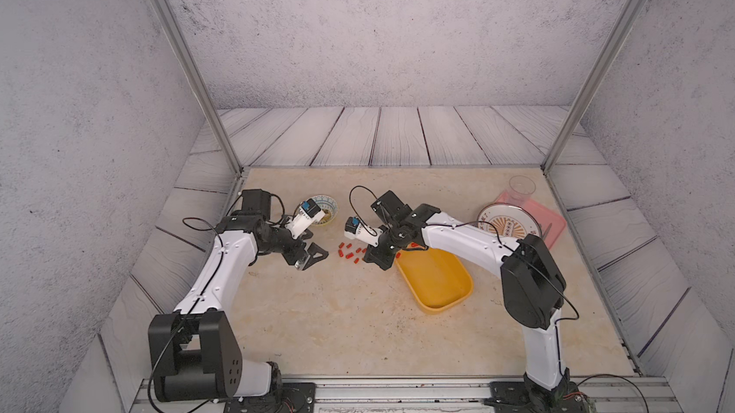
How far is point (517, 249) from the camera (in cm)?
53.5
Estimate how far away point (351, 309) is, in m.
0.889
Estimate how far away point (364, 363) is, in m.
0.804
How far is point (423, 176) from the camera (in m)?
1.212
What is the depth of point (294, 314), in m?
0.888
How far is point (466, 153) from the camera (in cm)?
123.4
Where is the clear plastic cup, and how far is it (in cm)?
(522, 188), 110.3 cm
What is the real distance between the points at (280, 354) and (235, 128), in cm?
74.6
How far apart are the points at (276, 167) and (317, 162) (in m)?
0.156
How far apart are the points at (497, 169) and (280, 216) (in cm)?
85.4
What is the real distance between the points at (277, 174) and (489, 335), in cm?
88.1
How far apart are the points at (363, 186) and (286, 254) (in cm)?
23.6
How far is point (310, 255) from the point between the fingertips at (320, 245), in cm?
9.8
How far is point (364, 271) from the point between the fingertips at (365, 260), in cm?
10.0
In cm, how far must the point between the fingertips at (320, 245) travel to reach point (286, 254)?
10.3
